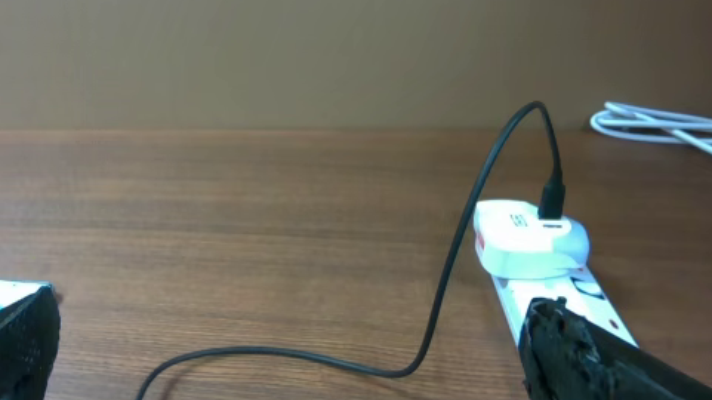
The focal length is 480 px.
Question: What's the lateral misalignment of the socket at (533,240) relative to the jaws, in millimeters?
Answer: right by 163 mm

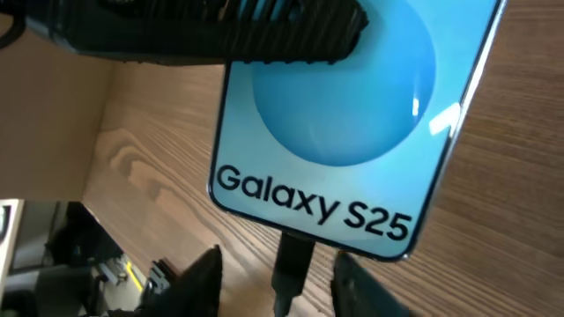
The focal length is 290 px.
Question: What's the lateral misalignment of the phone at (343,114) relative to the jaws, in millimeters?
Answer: right by 19 mm

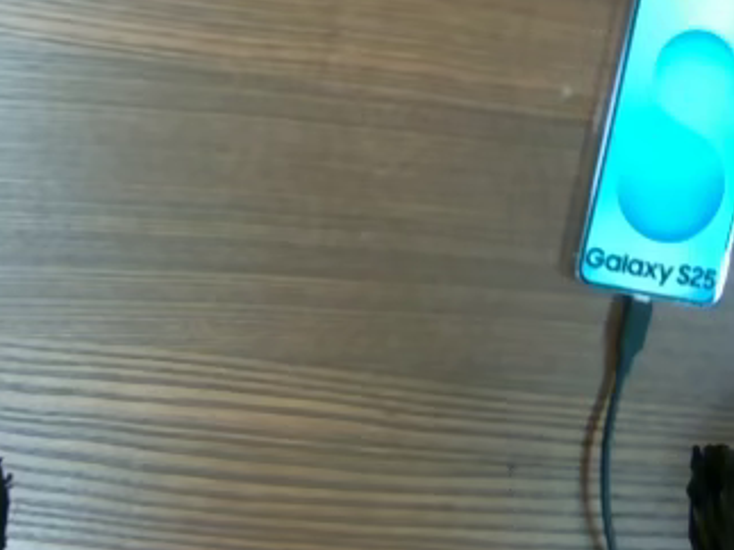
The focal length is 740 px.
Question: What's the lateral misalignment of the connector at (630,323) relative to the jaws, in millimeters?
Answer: right by 122 mm

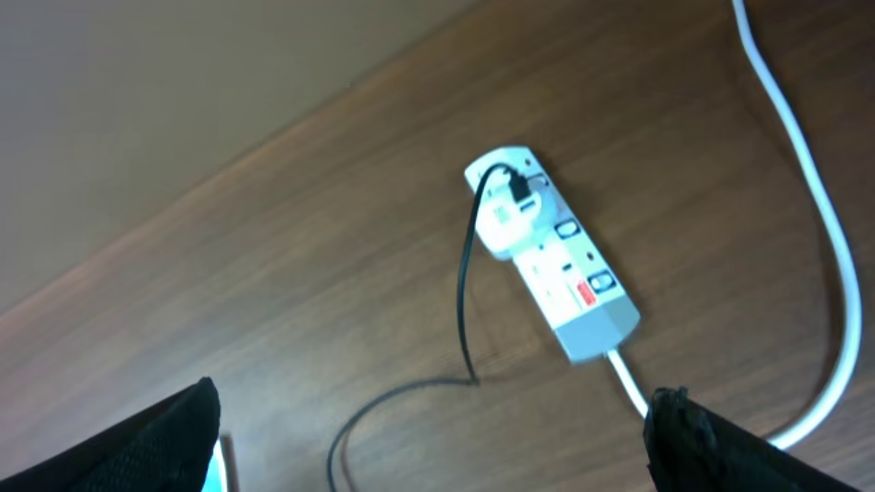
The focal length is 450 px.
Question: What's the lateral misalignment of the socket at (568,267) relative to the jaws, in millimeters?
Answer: right by 111 mm

